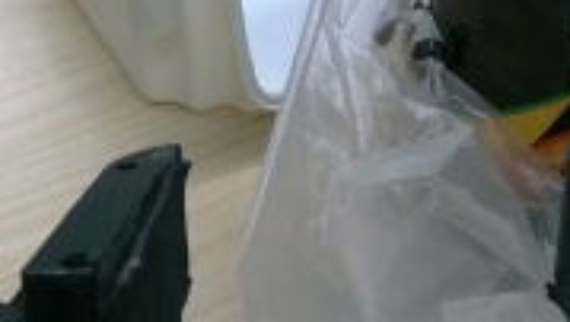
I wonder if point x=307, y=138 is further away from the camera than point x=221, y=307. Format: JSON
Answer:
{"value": false}
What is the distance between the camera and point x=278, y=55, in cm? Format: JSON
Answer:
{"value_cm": 32.0}
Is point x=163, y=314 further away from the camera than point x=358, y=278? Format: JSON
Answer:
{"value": false}
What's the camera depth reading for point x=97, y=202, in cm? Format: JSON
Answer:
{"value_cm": 8.3}
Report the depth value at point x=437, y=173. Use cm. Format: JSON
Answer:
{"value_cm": 16.7}
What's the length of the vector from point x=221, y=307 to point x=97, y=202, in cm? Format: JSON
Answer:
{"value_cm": 15.2}
